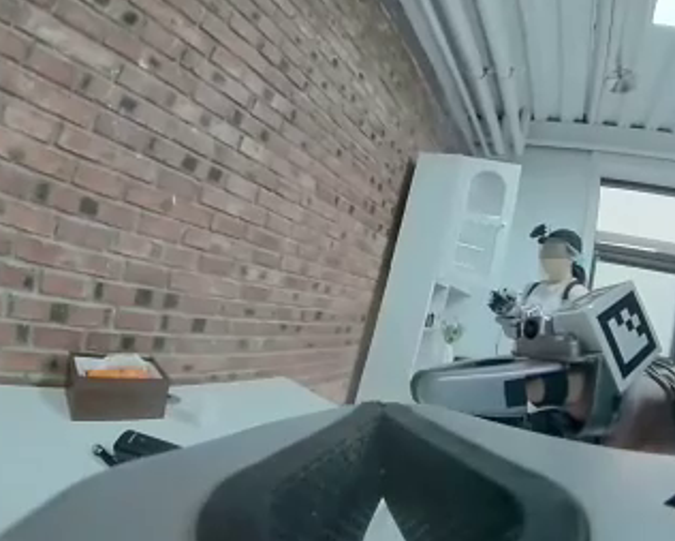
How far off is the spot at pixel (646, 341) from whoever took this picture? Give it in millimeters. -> 176 mm.
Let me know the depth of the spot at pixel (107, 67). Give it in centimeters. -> 55.9 cm.
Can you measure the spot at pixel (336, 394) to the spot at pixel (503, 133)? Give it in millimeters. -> 2288 mm.
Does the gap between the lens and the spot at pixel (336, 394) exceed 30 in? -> Yes.
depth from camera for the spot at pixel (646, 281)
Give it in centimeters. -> 203.3 cm.
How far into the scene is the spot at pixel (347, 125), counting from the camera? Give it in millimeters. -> 1238 mm.
